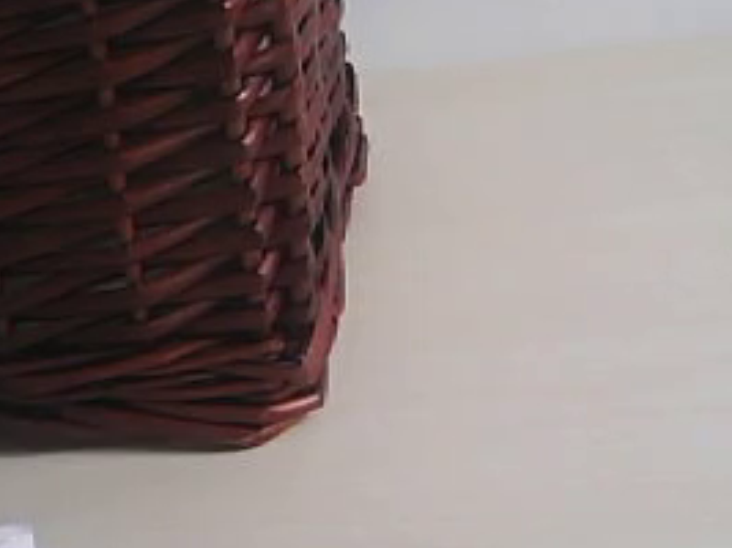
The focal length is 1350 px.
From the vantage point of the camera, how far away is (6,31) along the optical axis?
1.155 ft

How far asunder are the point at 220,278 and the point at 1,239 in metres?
0.065

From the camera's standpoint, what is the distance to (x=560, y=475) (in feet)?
1.291

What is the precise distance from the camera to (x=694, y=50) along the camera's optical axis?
63.2cm

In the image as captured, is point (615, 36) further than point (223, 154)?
Yes

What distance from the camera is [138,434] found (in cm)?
42.2

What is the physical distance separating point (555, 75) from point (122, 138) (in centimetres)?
30.4

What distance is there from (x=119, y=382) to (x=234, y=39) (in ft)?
0.389

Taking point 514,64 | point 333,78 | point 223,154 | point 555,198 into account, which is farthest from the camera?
point 514,64

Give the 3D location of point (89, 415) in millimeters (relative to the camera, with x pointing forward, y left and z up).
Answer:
(420, 87, -44)

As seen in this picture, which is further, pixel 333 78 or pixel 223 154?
pixel 333 78

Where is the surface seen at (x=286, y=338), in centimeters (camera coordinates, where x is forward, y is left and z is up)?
(41.1, 2.4, -2.0)

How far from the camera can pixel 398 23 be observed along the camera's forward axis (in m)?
0.637

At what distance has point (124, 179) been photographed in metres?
0.378

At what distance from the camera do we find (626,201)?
523mm

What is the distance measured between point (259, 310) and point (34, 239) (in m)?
0.069

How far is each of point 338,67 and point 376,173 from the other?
9.7cm

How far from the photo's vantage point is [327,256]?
0.436 meters

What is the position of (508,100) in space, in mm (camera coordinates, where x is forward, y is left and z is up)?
(609, -64, 78)

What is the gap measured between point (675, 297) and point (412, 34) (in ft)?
0.751

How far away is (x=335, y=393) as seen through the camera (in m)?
0.436

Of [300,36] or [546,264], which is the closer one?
[300,36]

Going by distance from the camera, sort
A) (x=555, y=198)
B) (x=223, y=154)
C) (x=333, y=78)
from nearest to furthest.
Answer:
1. (x=223, y=154)
2. (x=333, y=78)
3. (x=555, y=198)
